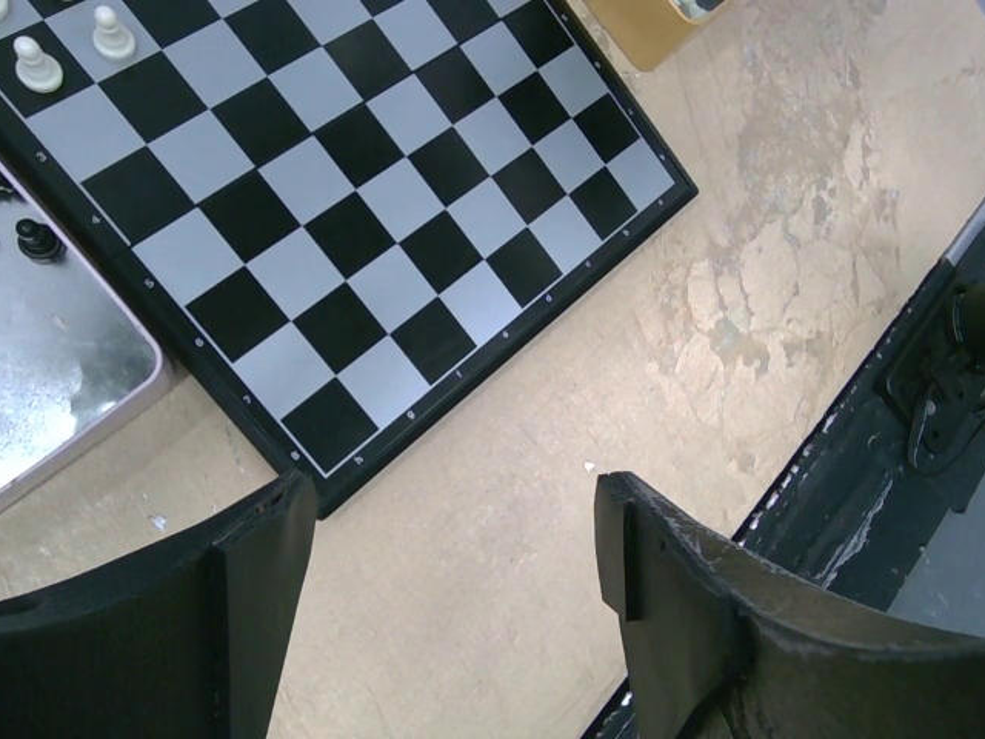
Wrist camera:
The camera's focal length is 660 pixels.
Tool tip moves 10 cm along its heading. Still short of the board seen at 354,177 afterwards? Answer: yes
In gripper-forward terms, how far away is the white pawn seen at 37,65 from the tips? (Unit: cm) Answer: 18.4 cm
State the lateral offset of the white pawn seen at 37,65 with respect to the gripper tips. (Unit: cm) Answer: left by 17.5 cm
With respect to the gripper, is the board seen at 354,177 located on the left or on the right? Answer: left
